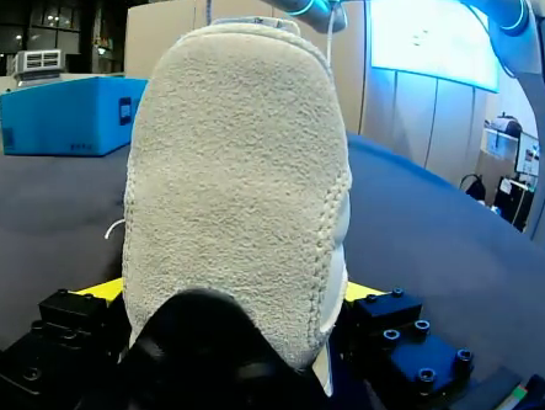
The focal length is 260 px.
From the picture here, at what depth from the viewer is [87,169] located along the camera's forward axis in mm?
308

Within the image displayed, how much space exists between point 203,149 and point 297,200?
31mm

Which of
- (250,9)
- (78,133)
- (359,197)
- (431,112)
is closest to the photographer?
(359,197)

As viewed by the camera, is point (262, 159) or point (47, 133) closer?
point (262, 159)

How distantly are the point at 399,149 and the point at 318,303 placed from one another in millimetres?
2498

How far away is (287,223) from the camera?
0.07 meters

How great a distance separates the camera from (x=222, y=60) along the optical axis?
0.07m

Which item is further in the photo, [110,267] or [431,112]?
[431,112]

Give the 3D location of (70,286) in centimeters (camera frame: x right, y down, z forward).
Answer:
(-12.0, 5.4, 11.8)

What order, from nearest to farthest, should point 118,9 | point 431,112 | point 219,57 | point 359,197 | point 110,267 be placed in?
point 219,57 < point 110,267 < point 359,197 < point 431,112 < point 118,9

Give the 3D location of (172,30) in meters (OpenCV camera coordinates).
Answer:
(-0.932, -1.726, 2.006)

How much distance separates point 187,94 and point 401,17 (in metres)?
2.16

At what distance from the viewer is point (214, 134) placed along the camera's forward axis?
71 millimetres

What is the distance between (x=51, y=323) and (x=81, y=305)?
15 millimetres

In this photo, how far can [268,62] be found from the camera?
0.07 meters

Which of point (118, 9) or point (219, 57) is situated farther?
point (118, 9)

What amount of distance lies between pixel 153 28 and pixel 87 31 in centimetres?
439.4

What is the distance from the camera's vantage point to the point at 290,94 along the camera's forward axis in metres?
0.07

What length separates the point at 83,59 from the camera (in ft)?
13.49

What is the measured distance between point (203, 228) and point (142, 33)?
2.92m

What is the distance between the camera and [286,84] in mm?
72

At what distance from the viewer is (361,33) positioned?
176.1 cm

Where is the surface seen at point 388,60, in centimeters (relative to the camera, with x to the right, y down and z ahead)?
(92.7, -104.7, 162.1)
